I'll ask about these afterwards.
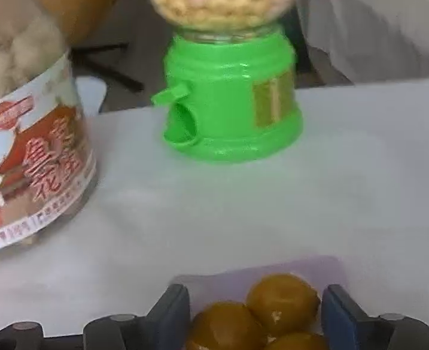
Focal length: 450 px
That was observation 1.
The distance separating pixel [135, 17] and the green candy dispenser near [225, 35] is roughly 2195 mm.
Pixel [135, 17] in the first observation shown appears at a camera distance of 2244 mm.
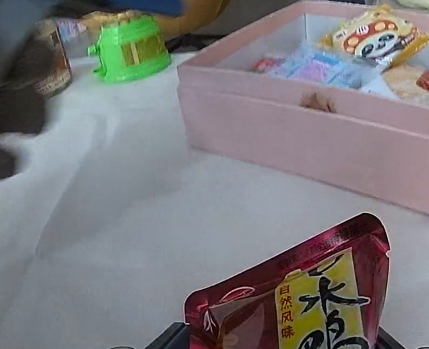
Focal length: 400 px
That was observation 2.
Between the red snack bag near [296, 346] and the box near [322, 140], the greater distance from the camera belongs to the box.
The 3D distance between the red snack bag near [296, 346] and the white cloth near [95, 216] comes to 190 mm.
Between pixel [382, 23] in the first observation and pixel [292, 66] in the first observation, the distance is 627 mm.
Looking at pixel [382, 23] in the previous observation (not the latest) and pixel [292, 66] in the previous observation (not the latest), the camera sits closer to pixel [292, 66] in the previous observation (not the latest).
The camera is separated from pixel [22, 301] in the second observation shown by 212 mm.
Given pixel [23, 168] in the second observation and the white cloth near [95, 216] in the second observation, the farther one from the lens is pixel [23, 168] in the second observation.
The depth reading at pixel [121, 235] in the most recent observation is 242 mm.
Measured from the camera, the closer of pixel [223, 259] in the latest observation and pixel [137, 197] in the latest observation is pixel [223, 259] in the latest observation.
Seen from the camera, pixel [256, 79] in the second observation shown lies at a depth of 239 mm.
